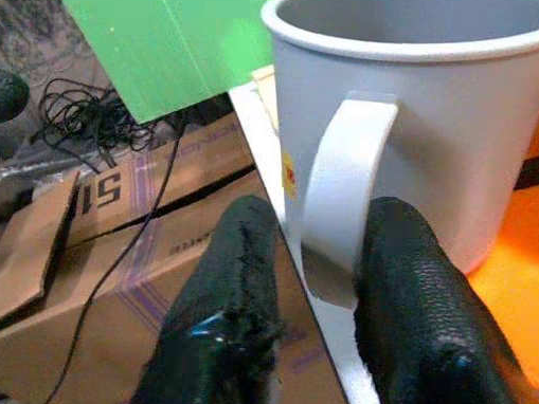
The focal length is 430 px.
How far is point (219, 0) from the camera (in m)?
0.330
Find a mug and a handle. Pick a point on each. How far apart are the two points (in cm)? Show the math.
Mug: at (414, 75), depth ≈ 9.7 cm
Handle: at (345, 163), depth ≈ 8.2 cm
Offset in the image plane ≈ 2.7 cm
Depth offset = 9.7 - 8.2 = 1.5 cm
Straight-line distance = √(offset in the image plane² + depth offset²) = √(2.7² + 1.5²) = 3.1 cm
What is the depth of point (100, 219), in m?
0.699
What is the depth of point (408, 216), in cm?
8.5
